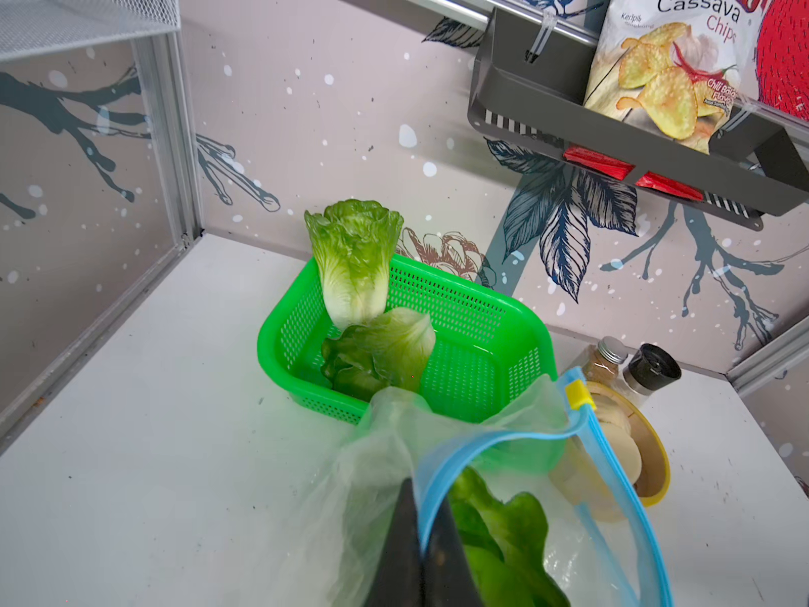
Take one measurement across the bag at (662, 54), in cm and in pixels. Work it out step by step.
True size ≈ 15.7 cm
Opposite edges: (600, 36), (741, 78)
Size in the image = √((741 − 600)² + (78 − 36)²) = 147 px
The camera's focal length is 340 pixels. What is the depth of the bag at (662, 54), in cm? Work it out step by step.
Depth = focal length × true size / size in the image = 340 × 15.7 / 147 = 36.3 cm
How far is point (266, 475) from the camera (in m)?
0.38
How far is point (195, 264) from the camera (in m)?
0.55
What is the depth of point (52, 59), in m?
0.35
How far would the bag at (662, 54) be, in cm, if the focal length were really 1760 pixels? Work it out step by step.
Depth = focal length × true size / size in the image = 1760 × 15.7 / 147 = 188.0 cm
